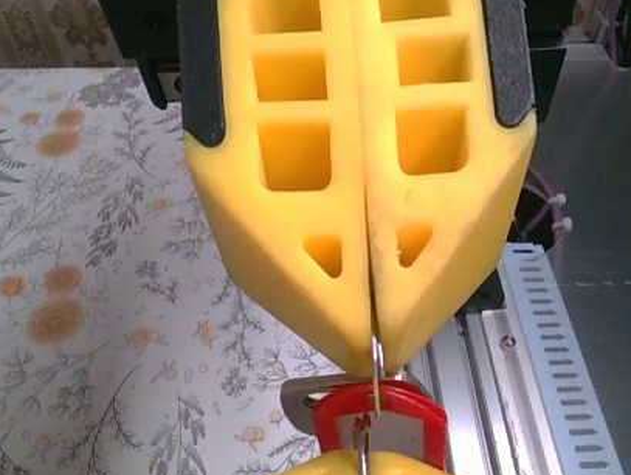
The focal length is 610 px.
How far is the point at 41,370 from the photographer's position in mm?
430

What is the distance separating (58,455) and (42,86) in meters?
0.43

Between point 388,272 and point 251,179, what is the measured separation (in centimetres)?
2.3

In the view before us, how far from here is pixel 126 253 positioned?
1.652ft

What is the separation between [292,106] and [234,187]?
1.4 cm

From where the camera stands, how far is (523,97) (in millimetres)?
86

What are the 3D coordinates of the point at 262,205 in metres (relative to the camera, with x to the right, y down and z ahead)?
(-0.007, -0.004, 0.084)

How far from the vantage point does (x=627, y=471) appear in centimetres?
37.0

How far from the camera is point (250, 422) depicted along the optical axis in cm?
40.0

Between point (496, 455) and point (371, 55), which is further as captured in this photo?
point (496, 455)

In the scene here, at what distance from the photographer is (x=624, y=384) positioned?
0.41 m

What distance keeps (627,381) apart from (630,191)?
0.686ft

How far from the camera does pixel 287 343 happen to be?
44.1 centimetres

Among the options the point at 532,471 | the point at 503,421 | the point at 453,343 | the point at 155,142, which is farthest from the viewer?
the point at 155,142

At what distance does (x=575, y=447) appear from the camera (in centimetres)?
38.1

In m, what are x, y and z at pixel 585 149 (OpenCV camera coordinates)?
(0.269, -0.087, 0.589)

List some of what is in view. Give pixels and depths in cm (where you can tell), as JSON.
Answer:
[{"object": "red-headed key", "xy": [389, 422]}, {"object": "thin metal keyring", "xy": [379, 357]}, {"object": "aluminium rail", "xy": [509, 353], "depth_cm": 43.3}]

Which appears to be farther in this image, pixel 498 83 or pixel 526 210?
pixel 526 210
